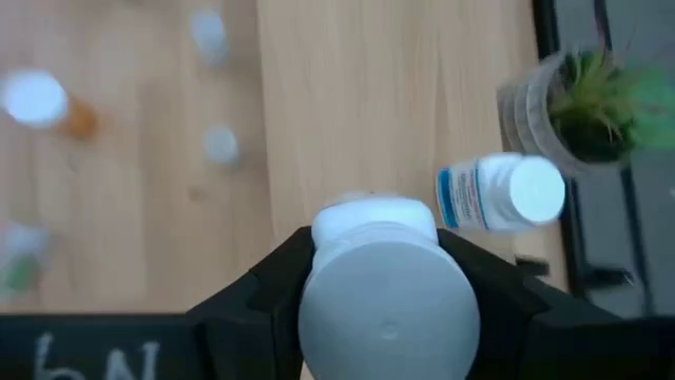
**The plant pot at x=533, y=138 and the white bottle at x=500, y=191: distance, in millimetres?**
approx 190 mm

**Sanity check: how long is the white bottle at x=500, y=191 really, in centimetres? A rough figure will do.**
I make the white bottle at x=500, y=191 about 8 cm.

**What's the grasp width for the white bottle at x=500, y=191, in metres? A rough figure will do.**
Looks like 0.05 m.

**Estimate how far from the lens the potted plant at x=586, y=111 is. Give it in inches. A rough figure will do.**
Roughly 12 in.

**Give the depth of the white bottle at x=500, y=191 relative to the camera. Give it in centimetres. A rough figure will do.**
Roughly 20 cm from the viewpoint.

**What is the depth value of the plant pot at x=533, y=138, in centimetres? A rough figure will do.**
The plant pot at x=533, y=138 sits about 35 cm away.

